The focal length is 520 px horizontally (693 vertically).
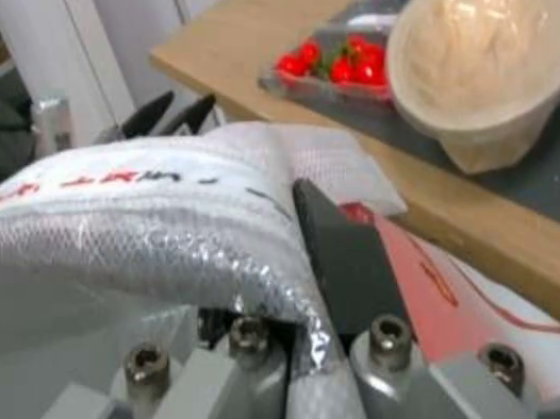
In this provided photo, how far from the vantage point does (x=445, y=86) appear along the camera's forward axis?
420 millimetres

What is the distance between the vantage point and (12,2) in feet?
3.49

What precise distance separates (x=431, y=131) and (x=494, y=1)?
0.566ft

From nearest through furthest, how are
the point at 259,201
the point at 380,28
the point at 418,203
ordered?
1. the point at 259,201
2. the point at 418,203
3. the point at 380,28

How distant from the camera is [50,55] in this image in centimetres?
107.0

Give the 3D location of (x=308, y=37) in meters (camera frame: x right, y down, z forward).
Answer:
(0.037, -0.174, 0.697)

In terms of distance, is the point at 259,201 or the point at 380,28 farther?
the point at 380,28

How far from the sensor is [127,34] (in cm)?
124.0

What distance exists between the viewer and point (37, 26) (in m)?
1.03

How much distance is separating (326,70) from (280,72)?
5.2 cm

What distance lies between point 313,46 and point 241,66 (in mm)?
145

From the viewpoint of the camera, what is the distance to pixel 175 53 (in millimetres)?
835

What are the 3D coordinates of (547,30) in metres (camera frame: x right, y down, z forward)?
(0.204, -0.103, 0.402)

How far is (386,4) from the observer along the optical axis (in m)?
0.66

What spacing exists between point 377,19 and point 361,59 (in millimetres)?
130

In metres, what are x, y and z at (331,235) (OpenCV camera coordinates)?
(0.012, 0.005, 0.126)

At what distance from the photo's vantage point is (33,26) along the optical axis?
1037 mm

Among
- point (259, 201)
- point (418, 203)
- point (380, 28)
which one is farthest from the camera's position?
point (380, 28)

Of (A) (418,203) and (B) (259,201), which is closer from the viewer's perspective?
(B) (259,201)

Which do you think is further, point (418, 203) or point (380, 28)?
point (380, 28)

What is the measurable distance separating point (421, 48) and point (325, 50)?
17.7 cm

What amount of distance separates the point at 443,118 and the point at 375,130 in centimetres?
14.4

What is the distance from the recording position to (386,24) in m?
0.59
